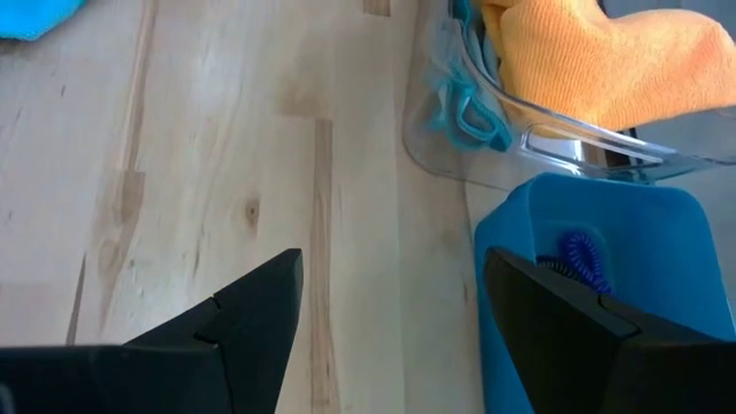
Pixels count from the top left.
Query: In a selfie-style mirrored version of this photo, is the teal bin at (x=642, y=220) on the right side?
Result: no
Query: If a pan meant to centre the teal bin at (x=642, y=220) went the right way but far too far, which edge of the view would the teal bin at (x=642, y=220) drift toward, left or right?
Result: left
